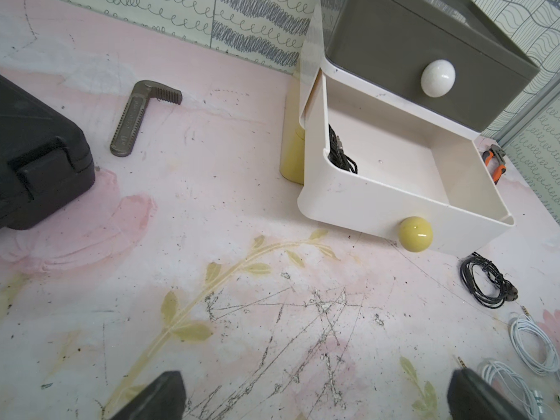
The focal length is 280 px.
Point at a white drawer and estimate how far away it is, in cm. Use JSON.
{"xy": [423, 175], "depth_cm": 35.1}
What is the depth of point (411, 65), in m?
0.26
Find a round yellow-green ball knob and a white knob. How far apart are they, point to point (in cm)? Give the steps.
Round yellow-green ball knob: pixel (415, 234), depth ≈ 23.5 cm
White knob: pixel (437, 79), depth ≈ 24.9 cm
Offset across the image ≈ 13.0 cm
Depth offset = 24.9 − 23.5 = 1.4 cm
Distance = √(offset across the image² + depth offset²) = √(13.0² + 1.4²) = 13.1 cm
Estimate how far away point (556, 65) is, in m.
0.68
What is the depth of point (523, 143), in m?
0.79
